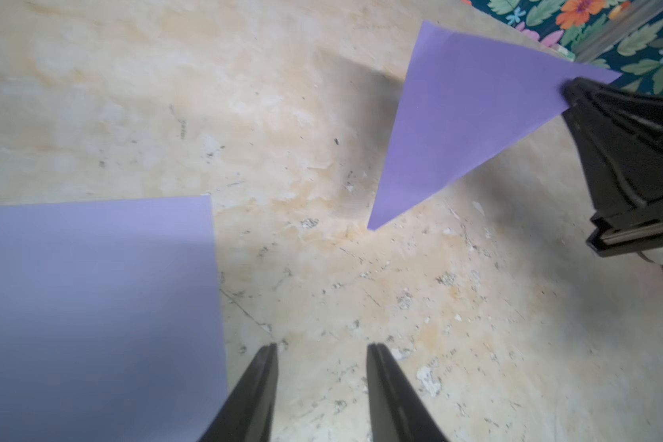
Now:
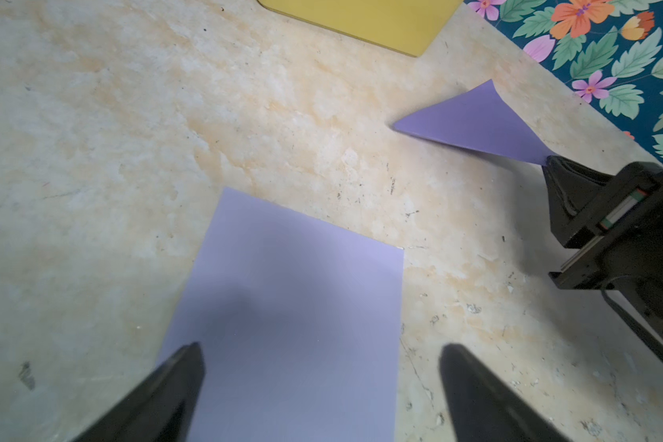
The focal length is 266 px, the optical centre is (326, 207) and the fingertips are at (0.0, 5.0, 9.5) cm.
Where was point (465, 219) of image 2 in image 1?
[287, 136]
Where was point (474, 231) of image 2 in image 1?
[300, 145]
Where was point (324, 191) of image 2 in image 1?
[82, 164]
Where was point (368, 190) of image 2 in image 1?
[147, 144]
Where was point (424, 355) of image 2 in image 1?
[254, 293]
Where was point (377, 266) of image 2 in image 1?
[173, 227]
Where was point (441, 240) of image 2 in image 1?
[260, 168]
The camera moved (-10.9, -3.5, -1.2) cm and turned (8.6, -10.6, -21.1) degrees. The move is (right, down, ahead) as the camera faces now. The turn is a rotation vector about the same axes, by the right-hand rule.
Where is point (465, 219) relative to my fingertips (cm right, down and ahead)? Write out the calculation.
Match in image 1: (287, 136)
Lens distortion: small
With the camera's turn undone = (287, 136) rotated by (-8.6, 10.6, 21.1) degrees = (356, 177)
Parallax in x = 356 − 465 = -109 px
Pixels from centre = 356 − 326 = 30 px
Depth = (focal length × move right − pixels from centre × move ahead) ÷ parallax = (266 × (-10.9) − 30 × (-1.2)) ÷ (-109) = (-2899.4 − (-36)) ÷ (-109) = -2863.4 ÷ (-109) = 26.3 cm
Right of the camera = (x − centre x) × depth ÷ focal length = (465 − 326) × 26.3 ÷ 266 = 13.7 cm
Down from the camera = (y − centre y) × depth ÷ focal length = (219 − 207) × 26.3 ÷ 266 = 1.2 cm
Offset = (right, down, depth) − fingertips = (13.7, 1.2, 26.3) − (0.0, 5.0, 9.5) = (13.7, -3.8, 16.8) cm
Between the fingers? no
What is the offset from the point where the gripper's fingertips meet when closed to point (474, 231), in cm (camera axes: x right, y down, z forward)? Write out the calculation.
Match in image 1: (300, 145)
Lens distortion: small
With the camera's turn undone = (300, 145) rotated by (-8.6, 10.6, 21.1) degrees = (365, 189)
Parallax in x = 365 − 474 = -109 px
Pixels from centre = 365 − 326 = 39 px
Depth = (focal length × move right − pixels from centre × move ahead) ÷ parallax = (266 × (-10.9) − 39 × (-1.2)) ÷ (-109) = (-2899.4 − (-46.8)) ÷ (-109) = -2852.6 ÷ (-109) = 26.2 cm
Right of the camera ≈ 14.7 cm
Down from the camera ≈ 2.2 cm
Offset = (right, down, depth) − fingertips = (14.7, 2.2, 26.2) − (0.0, 5.0, 9.5) = (14.7, -2.8, 16.7) cm
Between the fingers? no
